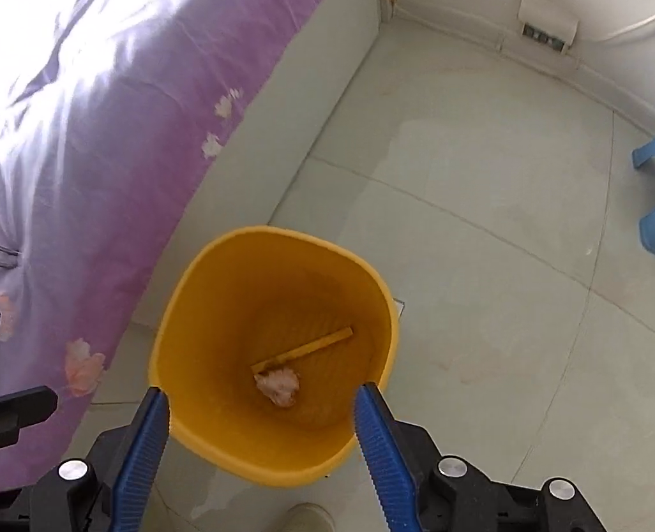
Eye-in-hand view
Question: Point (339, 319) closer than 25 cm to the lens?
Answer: no

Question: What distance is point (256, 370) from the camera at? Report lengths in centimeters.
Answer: 53.1 cm

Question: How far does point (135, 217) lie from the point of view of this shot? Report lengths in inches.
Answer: 13.7 in

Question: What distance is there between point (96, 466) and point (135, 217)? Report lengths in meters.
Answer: 0.318 m

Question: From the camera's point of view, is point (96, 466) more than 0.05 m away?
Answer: yes

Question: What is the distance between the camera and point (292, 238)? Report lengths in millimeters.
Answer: 361 mm

